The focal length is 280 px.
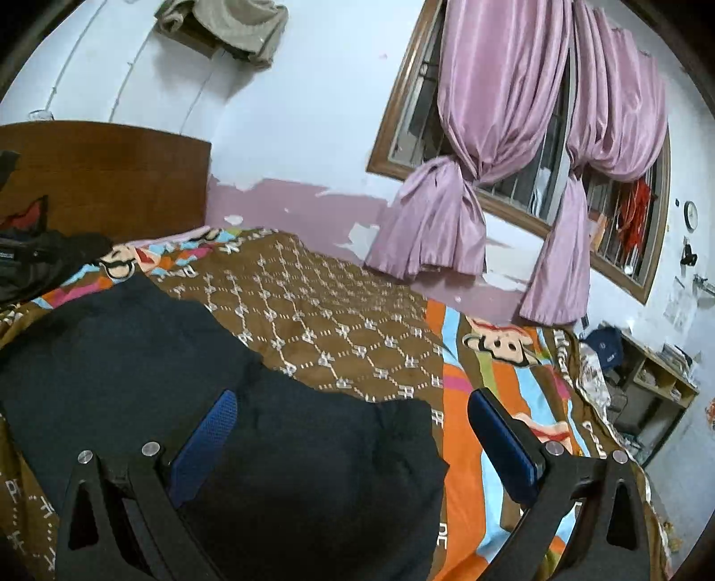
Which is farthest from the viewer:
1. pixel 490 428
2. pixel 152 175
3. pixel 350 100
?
pixel 350 100

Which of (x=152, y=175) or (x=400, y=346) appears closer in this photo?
(x=400, y=346)

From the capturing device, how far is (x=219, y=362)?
218 mm

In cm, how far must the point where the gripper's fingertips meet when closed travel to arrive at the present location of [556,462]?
9.5

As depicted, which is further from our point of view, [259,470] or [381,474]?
[381,474]

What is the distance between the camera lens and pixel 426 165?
1.032 m

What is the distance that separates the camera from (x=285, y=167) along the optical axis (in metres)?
1.185

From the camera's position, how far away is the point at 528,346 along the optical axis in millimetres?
926

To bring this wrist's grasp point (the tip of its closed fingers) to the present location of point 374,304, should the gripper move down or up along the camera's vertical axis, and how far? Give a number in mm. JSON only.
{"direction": "up", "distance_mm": 53}

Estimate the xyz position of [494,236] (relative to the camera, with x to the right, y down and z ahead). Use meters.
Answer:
(0.619, -0.327, 1.067)

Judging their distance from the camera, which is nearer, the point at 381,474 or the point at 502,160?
the point at 381,474

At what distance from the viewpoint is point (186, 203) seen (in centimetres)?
112.9

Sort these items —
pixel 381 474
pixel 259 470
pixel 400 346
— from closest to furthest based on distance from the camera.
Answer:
pixel 259 470 < pixel 381 474 < pixel 400 346

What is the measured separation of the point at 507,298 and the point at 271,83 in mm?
1625

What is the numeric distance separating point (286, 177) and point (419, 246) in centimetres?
72.8

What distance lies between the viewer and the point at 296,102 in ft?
3.453

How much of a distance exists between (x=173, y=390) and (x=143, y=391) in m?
0.031

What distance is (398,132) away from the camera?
107.0 cm

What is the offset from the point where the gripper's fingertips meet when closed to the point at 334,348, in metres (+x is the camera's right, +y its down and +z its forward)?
(-0.038, 0.038, 0.402)

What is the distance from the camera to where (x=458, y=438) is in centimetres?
35.2

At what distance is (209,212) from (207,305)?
3.750 ft

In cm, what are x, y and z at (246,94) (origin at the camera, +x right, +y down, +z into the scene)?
(-59.1, -118.2, 106.6)

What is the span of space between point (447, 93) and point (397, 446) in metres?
1.268

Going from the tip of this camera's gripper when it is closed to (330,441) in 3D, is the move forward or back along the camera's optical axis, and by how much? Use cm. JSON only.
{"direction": "forward", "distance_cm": 6.7}

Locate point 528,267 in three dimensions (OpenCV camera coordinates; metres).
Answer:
(0.808, -0.198, 1.069)

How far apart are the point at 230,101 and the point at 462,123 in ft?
4.035

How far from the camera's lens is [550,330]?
0.979 m
